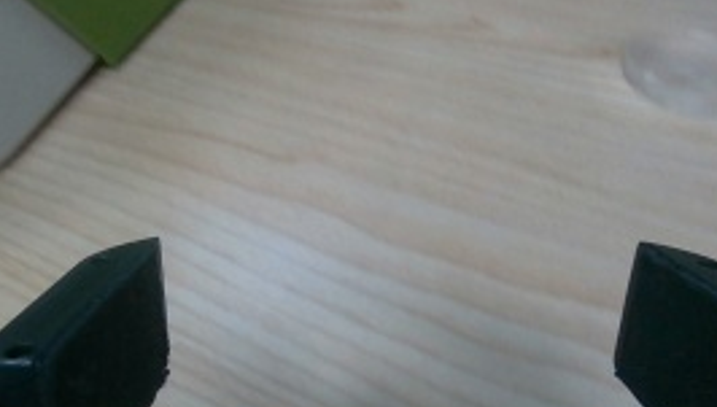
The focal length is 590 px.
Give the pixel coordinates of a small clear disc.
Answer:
(691, 66)

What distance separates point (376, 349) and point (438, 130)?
0.277 feet

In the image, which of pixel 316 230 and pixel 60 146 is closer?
pixel 316 230

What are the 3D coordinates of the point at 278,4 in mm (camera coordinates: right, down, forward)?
(-34, -84, 254)

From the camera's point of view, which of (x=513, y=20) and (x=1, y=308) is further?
(x=513, y=20)

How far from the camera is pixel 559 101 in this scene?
21.5 cm

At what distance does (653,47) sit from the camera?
0.23 m

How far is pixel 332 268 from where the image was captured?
0.17 meters

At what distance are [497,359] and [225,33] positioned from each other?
168mm

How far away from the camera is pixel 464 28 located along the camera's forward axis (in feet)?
0.79

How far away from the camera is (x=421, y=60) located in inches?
9.05

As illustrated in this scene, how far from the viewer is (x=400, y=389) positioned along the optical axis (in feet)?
0.49

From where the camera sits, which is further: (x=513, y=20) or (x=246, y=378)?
(x=513, y=20)

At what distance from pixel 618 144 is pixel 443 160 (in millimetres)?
59

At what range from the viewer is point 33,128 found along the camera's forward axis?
0.671 ft

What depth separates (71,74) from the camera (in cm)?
21.3

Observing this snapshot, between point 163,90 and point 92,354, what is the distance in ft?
0.56

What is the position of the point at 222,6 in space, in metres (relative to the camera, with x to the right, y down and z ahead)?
(-0.058, -0.084, 0.254)
